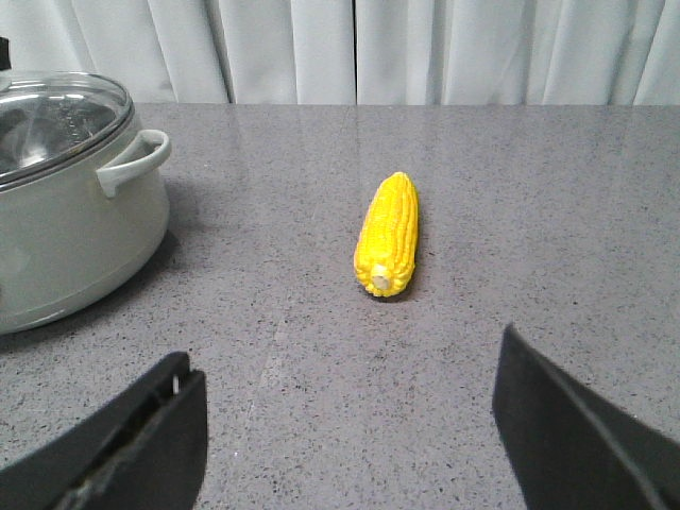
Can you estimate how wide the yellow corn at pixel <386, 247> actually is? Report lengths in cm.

4.9

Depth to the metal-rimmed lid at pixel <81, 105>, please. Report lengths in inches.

19.7

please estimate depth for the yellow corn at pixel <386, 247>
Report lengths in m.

0.424

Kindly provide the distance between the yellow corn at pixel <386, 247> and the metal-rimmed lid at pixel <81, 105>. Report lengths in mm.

321

